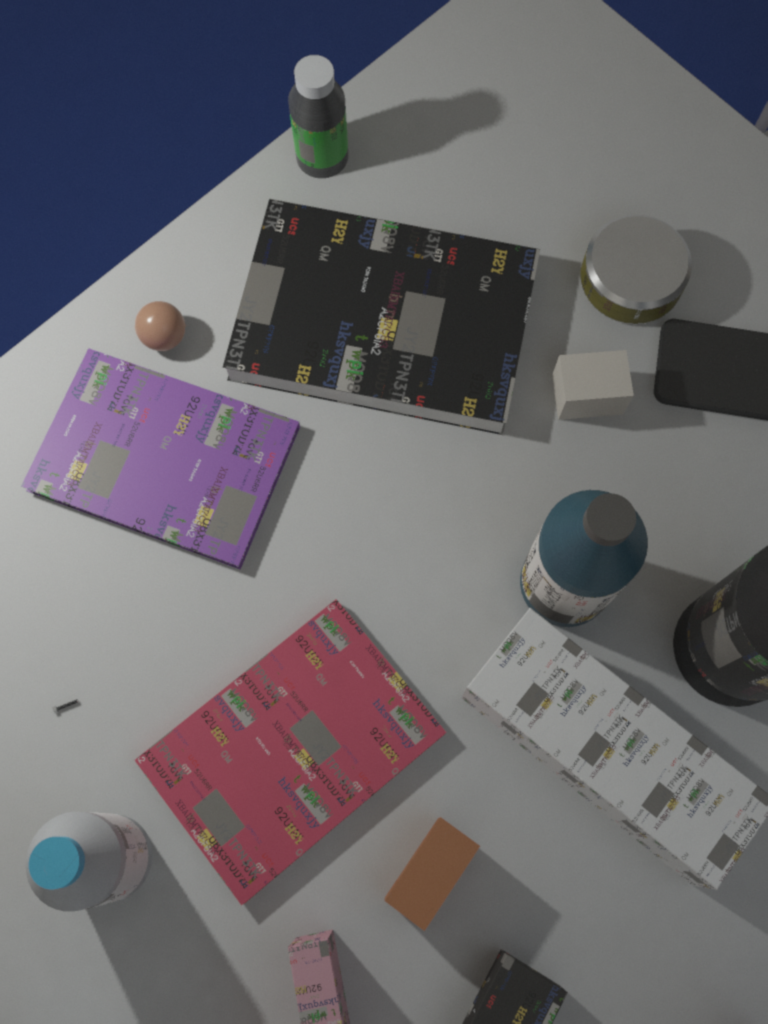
- what is distance of the can at [635, 269] to the camera
(a) 867 mm
(b) 3082 mm
(c) 1634 mm
(d) 5812 mm
- a
- i need the depth for the book at [162, 457]
(a) 846 mm
(b) 1239 mm
- a
- Estimate the distance from the camera to the point at [289, 226].
(a) 888 mm
(b) 1720 mm
- a
- Estimate how far from the lens the box at [619, 751] is.
(a) 467 mm
(b) 733 mm
- b
